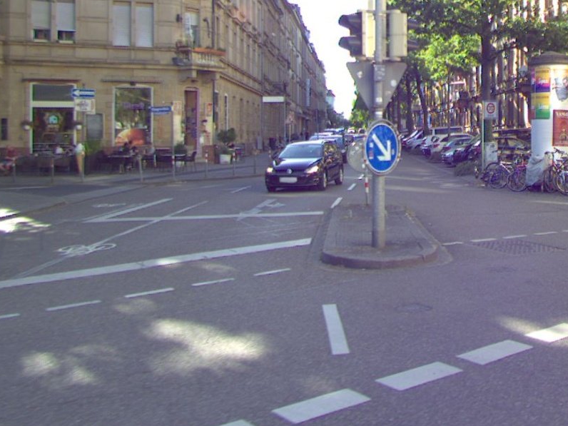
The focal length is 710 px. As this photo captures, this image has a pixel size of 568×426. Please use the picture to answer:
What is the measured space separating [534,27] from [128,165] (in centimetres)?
1857

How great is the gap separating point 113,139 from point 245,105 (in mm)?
15516

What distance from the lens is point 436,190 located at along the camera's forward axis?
799 inches

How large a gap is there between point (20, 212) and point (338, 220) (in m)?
8.56

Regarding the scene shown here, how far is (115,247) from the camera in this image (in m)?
10.8

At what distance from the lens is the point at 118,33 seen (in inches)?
1362

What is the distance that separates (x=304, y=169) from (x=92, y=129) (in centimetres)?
1695

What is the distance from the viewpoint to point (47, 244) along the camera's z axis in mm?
11438

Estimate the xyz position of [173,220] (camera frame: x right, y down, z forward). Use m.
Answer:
(-2.01, 0.11, 13.86)

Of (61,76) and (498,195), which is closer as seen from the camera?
(498,195)

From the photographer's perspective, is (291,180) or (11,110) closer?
(291,180)

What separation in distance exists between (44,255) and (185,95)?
90.3ft

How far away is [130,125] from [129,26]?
22.3ft

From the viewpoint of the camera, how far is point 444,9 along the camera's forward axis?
25405 millimetres

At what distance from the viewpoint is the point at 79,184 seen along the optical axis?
26142mm

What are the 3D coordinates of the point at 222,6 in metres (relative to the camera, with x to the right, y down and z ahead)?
(-3.39, -11.05, 39.64)

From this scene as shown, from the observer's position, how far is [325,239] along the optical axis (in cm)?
977

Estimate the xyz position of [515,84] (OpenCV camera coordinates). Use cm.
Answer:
(1657, -878, 4857)

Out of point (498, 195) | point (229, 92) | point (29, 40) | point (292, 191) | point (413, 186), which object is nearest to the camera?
point (498, 195)

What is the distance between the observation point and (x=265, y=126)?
195 ft

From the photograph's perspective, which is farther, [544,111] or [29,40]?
[29,40]

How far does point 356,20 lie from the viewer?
51.4m

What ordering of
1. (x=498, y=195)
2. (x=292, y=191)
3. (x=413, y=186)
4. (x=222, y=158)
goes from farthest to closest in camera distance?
(x=222, y=158) → (x=413, y=186) → (x=292, y=191) → (x=498, y=195)
